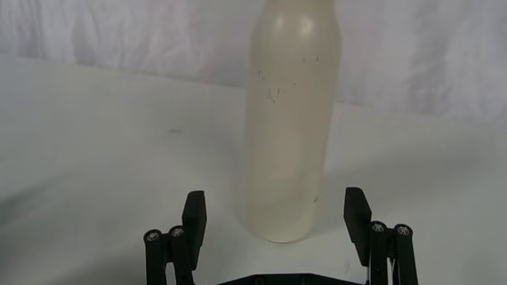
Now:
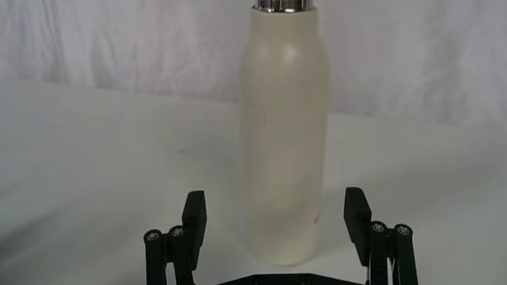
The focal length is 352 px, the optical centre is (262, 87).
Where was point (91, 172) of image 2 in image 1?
[76, 148]
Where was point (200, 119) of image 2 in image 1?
[188, 101]
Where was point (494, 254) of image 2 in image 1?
[479, 235]
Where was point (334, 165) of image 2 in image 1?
[325, 150]
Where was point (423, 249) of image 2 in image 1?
[414, 229]
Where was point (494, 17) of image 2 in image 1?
[481, 14]
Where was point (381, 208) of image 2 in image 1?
[372, 191]
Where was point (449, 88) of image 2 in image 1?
[434, 82]
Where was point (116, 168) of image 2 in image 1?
[102, 145]
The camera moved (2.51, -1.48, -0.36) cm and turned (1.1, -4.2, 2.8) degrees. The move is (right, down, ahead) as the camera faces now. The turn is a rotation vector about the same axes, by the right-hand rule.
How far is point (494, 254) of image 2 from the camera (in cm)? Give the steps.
Same point in image 1: (479, 235)
Lens distortion: small
With the camera's turn undone = (479, 235) rotated by (-1.1, 4.2, -2.8) degrees = (526, 239)
Shift in x = 526 - 494 = 32 px
Pixels from centre = 526 - 262 = 264 px
Depth = (focal length × move right - pixels from centre × move ahead) / shift = (352 × 2.51 - 264 × (-0.36)) / 32 = (883.52 - (-95.04)) / 32 = 978.56 / 32 = 30.6 cm
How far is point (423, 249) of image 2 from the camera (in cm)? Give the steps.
Same point in image 1: (414, 229)
Lens distortion: small
With the camera's turn undone = (414, 229) rotated by (-1.1, 4.2, -2.8) degrees = (454, 234)
Shift in x = 454 - 423 = 31 px
Pixels from centre = 454 - 262 = 192 px
Depth = (focal length × move right - pixels from centre × move ahead) / shift = (352 × 2.51 - 192 × (-0.36)) / 31 = (883.52 - (-69.12)) / 31 = 952.64 / 31 = 30.7 cm
